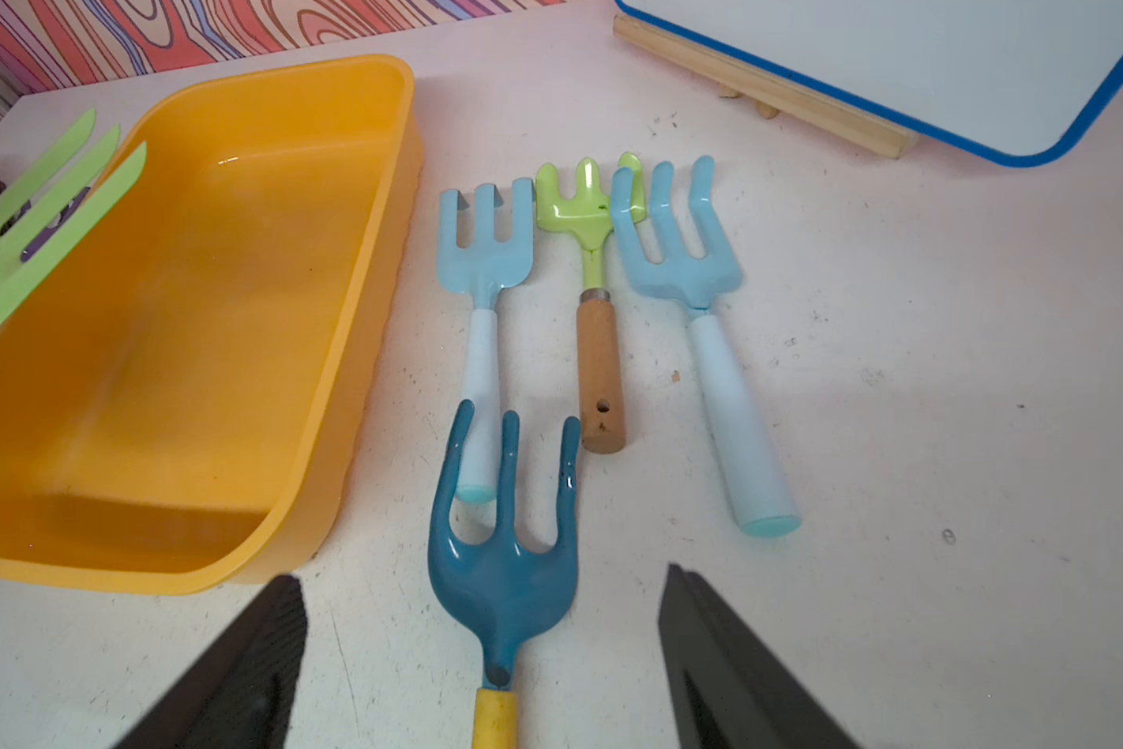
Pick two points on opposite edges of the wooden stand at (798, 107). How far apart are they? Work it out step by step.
Actual size ≈ 21.7 cm
Opposite edges: (615, 33), (905, 151)
Size in the image = √((905 - 615)² + (151 - 33)²) = 313 px
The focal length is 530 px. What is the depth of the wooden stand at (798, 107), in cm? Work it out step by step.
Distance = focal length · actual size / size in the image = 530 · 21.7 / 313 = 36.7 cm
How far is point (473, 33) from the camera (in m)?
0.533
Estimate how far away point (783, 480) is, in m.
0.239
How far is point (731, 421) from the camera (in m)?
0.258
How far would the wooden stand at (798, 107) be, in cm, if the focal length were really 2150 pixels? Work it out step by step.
Distance = focal length · actual size / size in the image = 2150 · 21.7 / 313 = 149.1 cm
